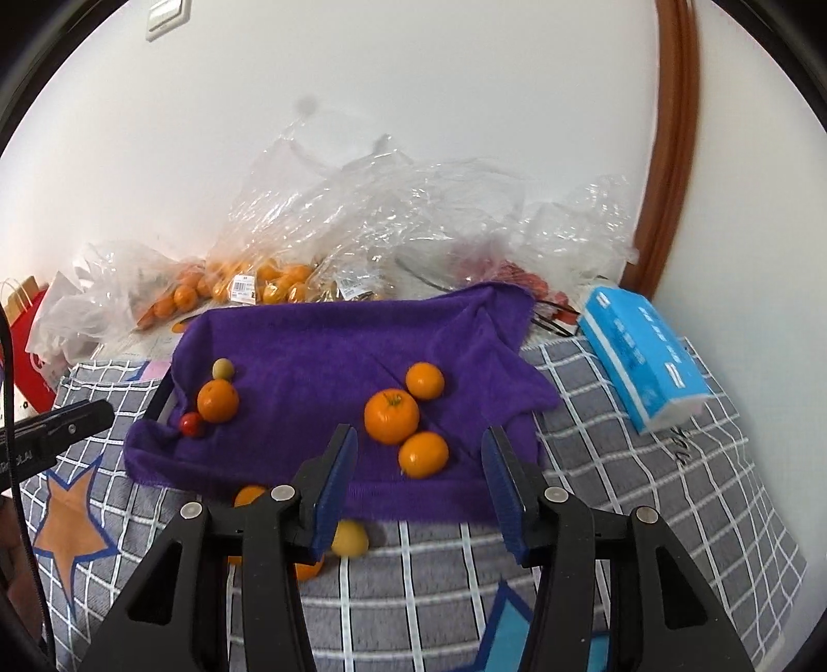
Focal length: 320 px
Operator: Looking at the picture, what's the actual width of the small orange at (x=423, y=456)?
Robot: I'd estimate 3.6 centimetres.
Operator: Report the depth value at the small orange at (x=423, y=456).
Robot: 20.8 centimetres, roughly.
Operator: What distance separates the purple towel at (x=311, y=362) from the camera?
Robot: The camera is 30.7 centimetres from the purple towel at (x=311, y=362).
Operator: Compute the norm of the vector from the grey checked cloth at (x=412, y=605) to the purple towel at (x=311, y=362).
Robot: Somewhere around 23.7 centimetres.
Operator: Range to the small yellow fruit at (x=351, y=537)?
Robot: It's roughly 17.4 centimetres from the lens.
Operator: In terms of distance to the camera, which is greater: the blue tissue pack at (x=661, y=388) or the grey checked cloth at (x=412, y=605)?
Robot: Looks like the blue tissue pack.
